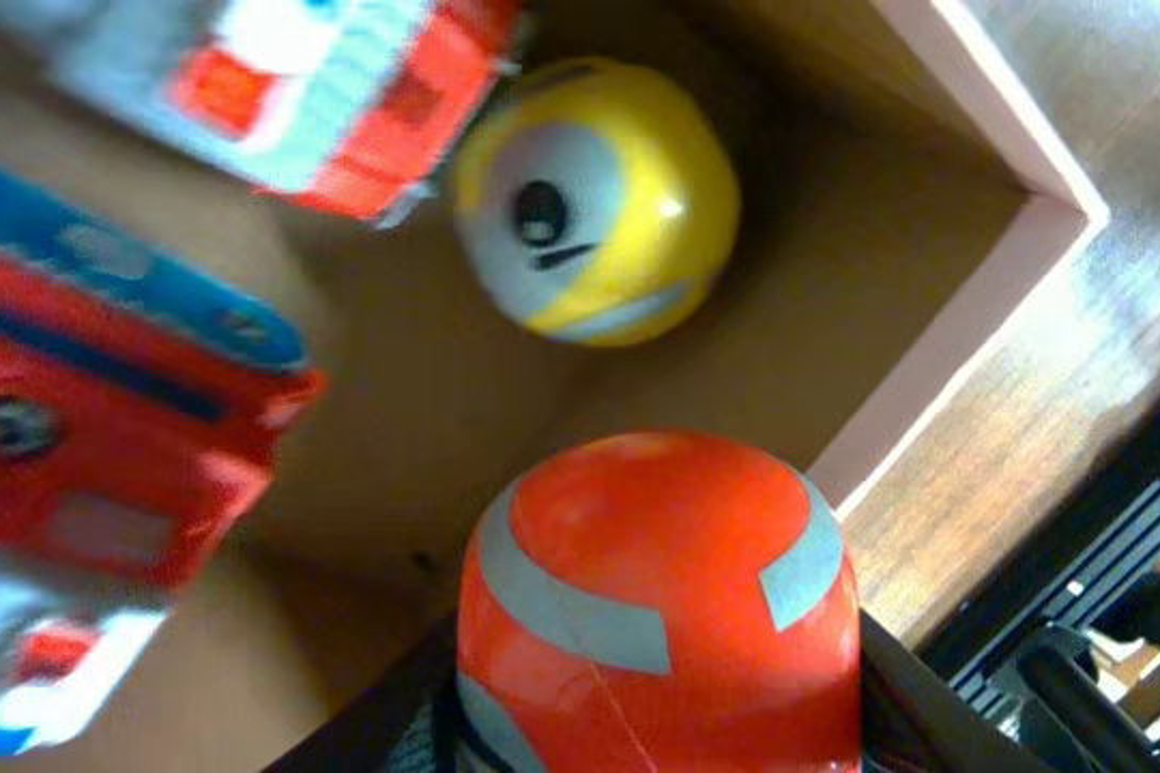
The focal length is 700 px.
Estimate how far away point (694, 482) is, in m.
0.080
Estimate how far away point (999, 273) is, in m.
0.111
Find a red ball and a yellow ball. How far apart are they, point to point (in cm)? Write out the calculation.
Red ball: pixel (662, 608), depth ≈ 7.2 cm
Yellow ball: pixel (596, 179), depth ≈ 12.5 cm
Gap in the image plane ≈ 6.1 cm
Depth gap = 12.5 − 7.2 = 5.3 cm
Total distance = √(gap in the image plane² + depth gap²) = √(6.1² + 5.3²) = 8.1 cm
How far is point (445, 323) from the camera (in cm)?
18.1
